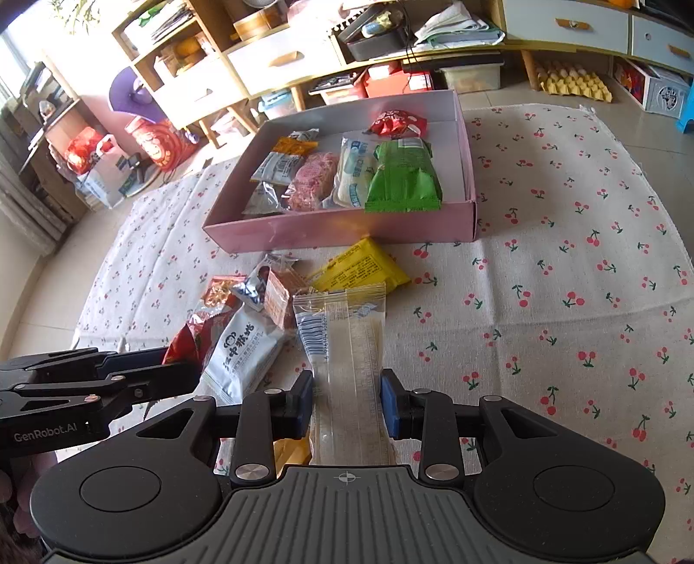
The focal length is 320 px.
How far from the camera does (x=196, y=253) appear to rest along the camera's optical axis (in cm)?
34.9

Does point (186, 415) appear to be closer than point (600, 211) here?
Yes

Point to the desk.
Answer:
(564, 269)

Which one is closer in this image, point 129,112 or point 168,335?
point 168,335

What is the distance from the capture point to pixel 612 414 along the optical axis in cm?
14.6

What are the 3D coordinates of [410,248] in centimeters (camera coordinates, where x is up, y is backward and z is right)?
(4.2, -26.0, 5.1)

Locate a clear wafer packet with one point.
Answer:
(347,369)

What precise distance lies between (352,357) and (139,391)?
0.343 feet

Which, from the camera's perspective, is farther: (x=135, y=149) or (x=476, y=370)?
(x=135, y=149)

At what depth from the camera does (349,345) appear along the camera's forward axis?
0.138 m

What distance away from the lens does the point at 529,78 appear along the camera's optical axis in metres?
0.787

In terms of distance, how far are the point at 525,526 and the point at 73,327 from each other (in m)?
1.618

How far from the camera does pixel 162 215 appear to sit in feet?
1.458

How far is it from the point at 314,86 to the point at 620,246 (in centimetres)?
112.0

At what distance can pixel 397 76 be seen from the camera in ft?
2.852

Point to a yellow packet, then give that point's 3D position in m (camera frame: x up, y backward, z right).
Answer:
(359, 267), at (0.023, -0.240, 0.008)

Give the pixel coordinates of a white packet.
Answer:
[243,355]

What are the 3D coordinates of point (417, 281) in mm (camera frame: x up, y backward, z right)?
(14, -244, 53)

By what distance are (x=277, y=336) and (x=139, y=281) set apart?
27.1cm

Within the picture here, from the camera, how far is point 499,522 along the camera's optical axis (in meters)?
0.040

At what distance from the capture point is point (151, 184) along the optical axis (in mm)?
1376
